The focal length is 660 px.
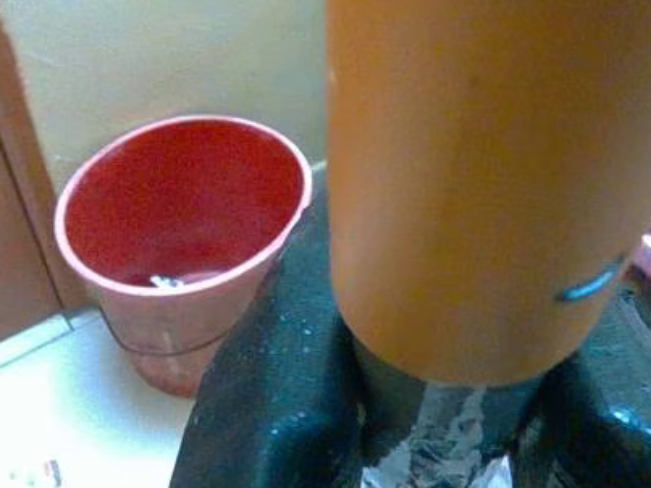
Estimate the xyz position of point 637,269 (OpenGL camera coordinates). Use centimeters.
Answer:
(34.5, -2.8, -70.9)

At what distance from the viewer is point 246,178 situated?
2.807 feet

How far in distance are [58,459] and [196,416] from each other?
0.871m

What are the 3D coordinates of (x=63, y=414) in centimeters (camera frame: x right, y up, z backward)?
(-33.2, -21.6, -87.2)

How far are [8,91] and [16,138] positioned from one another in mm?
61

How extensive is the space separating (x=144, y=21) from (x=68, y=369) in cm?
46.9

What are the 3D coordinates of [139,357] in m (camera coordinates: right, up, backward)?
(-0.225, -0.137, -0.825)

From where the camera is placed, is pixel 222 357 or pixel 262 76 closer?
pixel 222 357

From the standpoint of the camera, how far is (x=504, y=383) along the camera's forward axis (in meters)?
0.062

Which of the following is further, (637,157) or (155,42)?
(155,42)

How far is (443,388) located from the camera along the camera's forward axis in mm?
62

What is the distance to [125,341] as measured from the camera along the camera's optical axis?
2.620ft

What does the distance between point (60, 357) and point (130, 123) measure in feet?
1.090

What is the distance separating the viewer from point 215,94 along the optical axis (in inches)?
35.95

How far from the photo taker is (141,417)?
34.51 inches

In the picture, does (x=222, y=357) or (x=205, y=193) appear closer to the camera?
(x=222, y=357)

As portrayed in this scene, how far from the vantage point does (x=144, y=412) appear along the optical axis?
881 millimetres

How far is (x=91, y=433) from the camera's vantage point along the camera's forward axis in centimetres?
86.0

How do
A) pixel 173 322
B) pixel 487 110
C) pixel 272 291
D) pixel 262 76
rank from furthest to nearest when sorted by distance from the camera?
pixel 262 76, pixel 173 322, pixel 272 291, pixel 487 110

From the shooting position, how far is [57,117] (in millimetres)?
790

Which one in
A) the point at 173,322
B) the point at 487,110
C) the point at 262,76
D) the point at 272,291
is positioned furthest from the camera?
the point at 262,76

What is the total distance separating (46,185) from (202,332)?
10.45 inches
